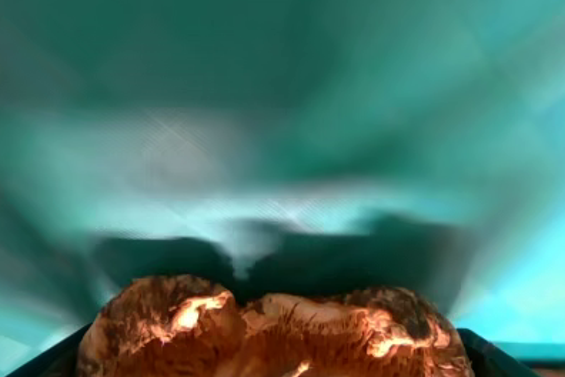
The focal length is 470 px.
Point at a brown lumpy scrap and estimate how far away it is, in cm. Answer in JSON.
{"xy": [343, 366], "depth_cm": 8.1}
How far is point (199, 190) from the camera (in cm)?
7.5
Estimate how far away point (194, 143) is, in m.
0.069
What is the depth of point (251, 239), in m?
0.082
